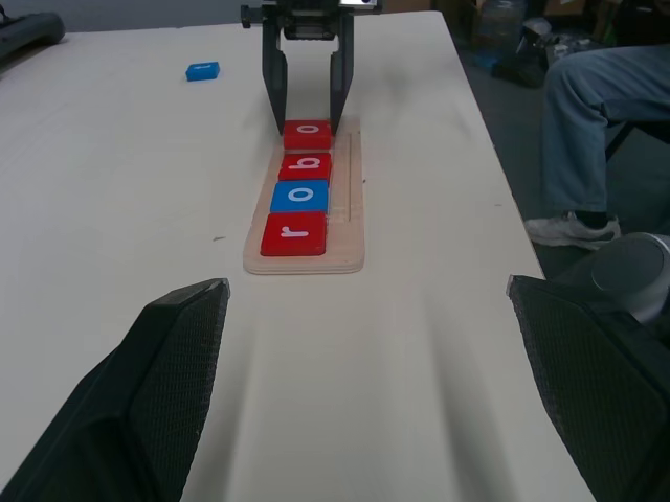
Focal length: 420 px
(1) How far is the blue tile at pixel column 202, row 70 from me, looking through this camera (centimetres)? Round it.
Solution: ~43 centimeters
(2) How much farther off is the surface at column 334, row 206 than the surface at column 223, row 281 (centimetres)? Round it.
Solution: ~14 centimeters
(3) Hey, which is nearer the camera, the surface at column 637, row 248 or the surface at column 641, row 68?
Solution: the surface at column 637, row 248
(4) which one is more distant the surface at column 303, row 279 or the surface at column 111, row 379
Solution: the surface at column 303, row 279
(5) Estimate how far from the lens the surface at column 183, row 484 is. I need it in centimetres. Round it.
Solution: ~7 centimeters
